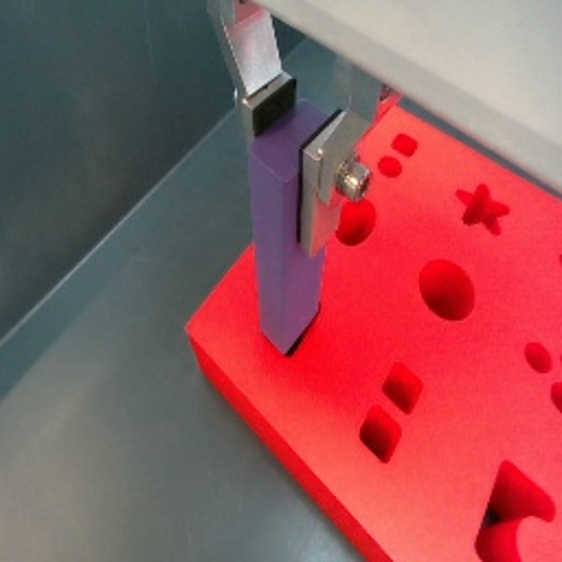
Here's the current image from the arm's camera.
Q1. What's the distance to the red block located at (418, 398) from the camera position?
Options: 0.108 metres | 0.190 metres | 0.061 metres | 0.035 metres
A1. 0.190 metres

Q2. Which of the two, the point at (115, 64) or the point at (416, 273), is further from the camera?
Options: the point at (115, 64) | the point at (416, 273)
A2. the point at (115, 64)

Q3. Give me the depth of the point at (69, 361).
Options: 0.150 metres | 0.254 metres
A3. 0.254 metres

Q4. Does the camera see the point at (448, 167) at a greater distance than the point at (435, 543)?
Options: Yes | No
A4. Yes

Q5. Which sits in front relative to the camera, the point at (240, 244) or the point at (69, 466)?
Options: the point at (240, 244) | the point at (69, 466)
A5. the point at (69, 466)

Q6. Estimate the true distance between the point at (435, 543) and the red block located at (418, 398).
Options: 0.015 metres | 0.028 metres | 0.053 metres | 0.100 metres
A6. 0.053 metres

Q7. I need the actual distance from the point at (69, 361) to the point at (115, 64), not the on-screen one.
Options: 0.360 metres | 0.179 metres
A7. 0.179 metres

